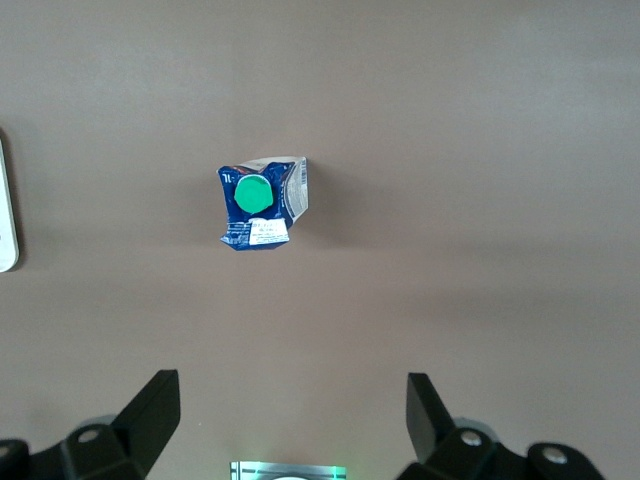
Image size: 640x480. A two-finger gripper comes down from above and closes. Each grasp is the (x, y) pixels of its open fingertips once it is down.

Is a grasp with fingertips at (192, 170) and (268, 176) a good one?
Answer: No

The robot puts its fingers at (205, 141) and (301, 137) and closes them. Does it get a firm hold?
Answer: No

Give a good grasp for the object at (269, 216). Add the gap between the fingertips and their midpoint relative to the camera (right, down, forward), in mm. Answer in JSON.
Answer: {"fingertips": [[221, 207], [298, 203]], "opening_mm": 73, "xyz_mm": [-60, -34, 367]}

